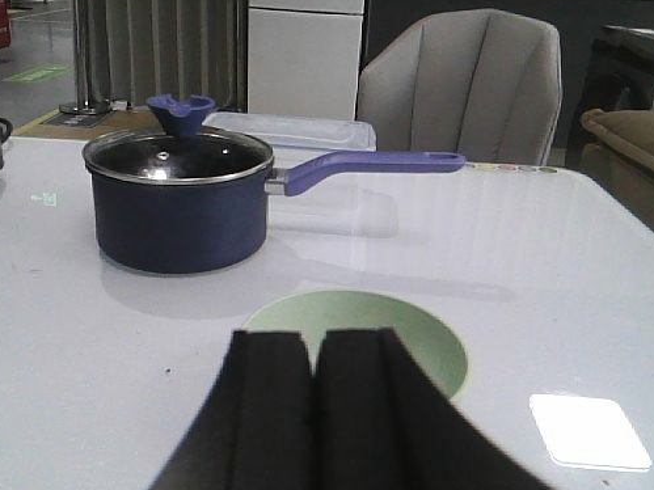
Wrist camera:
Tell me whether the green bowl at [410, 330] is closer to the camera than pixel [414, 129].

yep

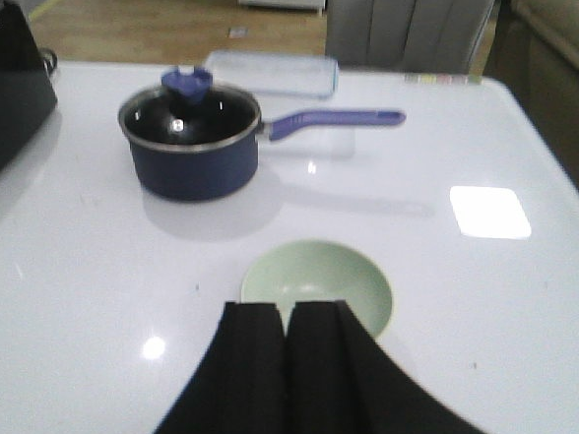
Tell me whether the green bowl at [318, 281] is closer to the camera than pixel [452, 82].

yep

